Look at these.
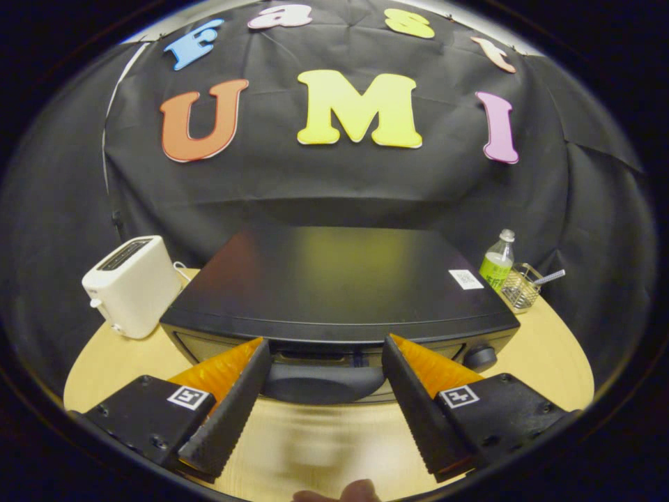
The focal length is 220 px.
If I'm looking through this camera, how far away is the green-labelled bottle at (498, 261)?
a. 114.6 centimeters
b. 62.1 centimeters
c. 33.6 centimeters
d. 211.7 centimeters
c. 33.6 centimeters
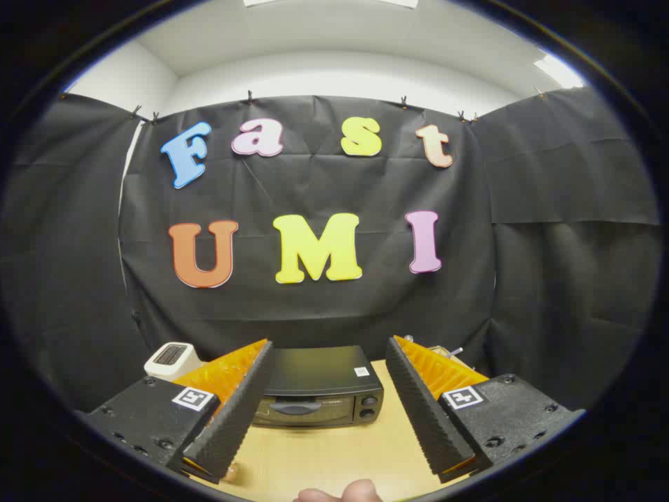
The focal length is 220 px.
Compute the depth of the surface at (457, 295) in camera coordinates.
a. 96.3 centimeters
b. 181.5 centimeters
a. 96.3 centimeters
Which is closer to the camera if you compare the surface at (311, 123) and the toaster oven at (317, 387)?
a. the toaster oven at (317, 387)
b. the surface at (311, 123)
a. the toaster oven at (317, 387)
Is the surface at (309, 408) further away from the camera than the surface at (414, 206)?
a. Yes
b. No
b. No
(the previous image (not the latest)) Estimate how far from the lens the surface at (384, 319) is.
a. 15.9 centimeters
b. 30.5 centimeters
a. 15.9 centimeters
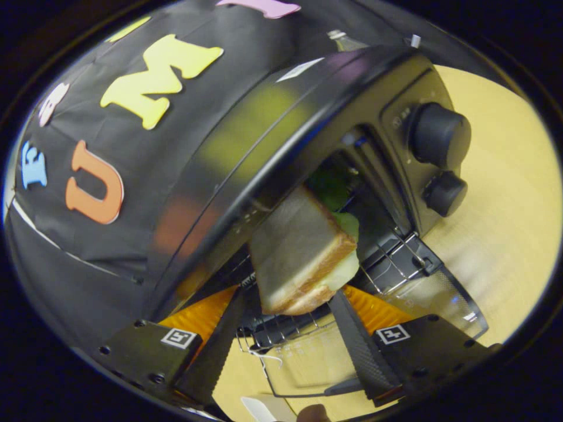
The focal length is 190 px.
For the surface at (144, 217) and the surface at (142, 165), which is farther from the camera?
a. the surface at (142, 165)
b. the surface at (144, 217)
b. the surface at (144, 217)
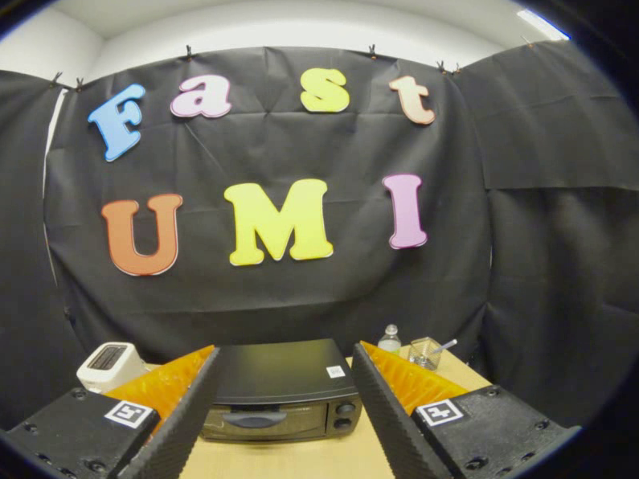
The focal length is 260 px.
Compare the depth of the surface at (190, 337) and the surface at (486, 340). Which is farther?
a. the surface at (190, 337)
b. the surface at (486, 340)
b. the surface at (486, 340)
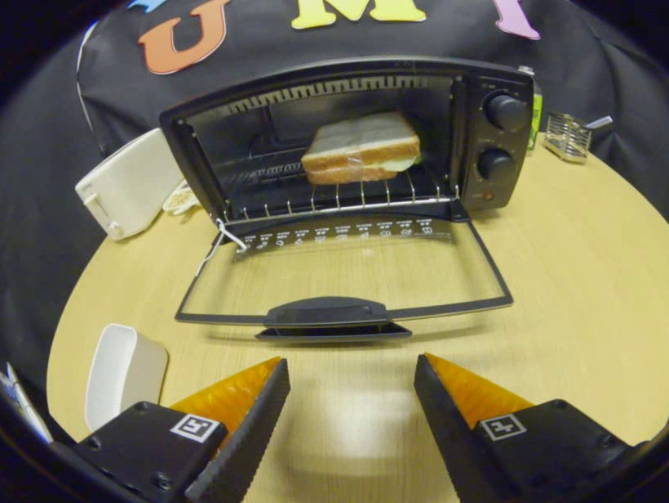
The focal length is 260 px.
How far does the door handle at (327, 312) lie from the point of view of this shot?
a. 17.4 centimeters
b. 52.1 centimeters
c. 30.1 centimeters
a. 17.4 centimeters
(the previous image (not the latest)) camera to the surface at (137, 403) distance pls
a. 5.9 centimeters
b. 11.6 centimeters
a. 5.9 centimeters
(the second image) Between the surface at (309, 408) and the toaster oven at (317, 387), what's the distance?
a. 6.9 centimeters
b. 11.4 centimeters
a. 6.9 centimeters
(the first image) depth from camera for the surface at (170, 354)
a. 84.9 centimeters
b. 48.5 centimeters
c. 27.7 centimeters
c. 27.7 centimeters
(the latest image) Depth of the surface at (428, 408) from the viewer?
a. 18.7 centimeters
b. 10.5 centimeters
b. 10.5 centimeters
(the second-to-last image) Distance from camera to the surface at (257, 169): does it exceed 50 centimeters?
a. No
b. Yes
b. Yes
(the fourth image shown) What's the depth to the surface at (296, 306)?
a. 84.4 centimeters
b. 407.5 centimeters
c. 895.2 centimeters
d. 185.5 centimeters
a. 84.4 centimeters
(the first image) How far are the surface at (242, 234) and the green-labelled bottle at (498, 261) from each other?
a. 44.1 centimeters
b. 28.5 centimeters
a. 44.1 centimeters
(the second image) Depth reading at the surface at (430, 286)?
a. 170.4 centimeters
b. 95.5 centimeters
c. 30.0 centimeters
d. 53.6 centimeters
b. 95.5 centimeters
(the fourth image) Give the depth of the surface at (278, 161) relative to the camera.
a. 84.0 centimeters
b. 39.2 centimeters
a. 84.0 centimeters
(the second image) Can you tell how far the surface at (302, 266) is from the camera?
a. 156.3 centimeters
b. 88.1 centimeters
b. 88.1 centimeters
